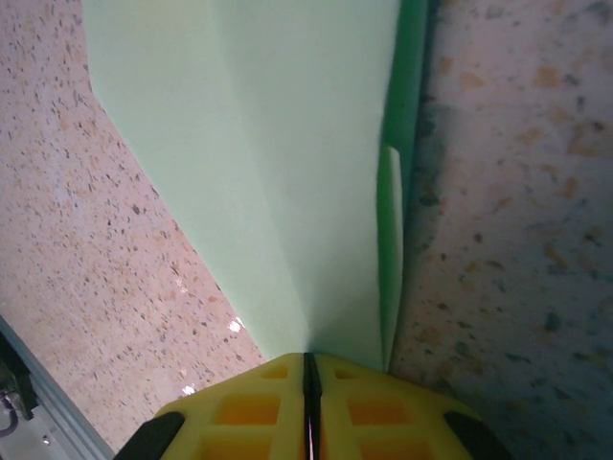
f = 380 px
Operator: I want to know how far the paper located at (279, 145) is from the camera. Give it in inches.
Robot: 3.0
Operator: How far does the spot at pixel (170, 206) lie from the point of view of this shot in inches?
Robot: 4.3
Operator: Along the viewing direction, how far away is the spot at pixel (283, 389) in inches?
Robot: 2.8
Operator: camera to the spot at pixel (349, 145) distance pls
Give it in inches.
Robot: 2.6
Operator: How far is the spot at pixel (339, 122) from where the picture was taken in inches?
Robot: 2.6
